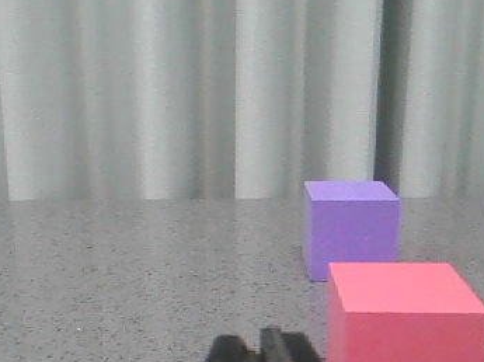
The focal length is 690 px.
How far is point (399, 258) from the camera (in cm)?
54.0
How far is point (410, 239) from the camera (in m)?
0.588
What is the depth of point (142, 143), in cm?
70.9
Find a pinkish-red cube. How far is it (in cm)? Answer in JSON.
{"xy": [406, 323], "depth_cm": 28.6}
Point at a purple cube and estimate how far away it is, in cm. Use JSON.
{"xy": [350, 215], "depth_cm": 47.5}
